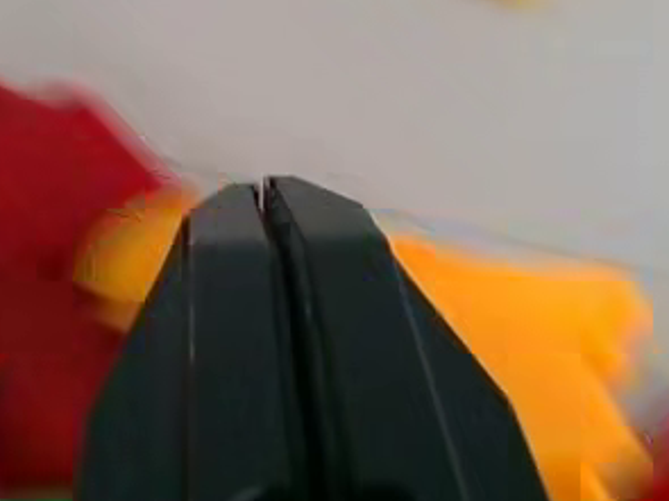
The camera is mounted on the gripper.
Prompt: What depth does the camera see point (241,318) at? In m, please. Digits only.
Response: 0.068

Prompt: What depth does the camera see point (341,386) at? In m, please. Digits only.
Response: 0.065

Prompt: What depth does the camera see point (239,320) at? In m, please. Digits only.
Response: 0.068

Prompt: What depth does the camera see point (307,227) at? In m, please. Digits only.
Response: 0.079

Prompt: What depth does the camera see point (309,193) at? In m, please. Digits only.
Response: 0.086

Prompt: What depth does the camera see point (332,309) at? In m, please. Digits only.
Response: 0.070

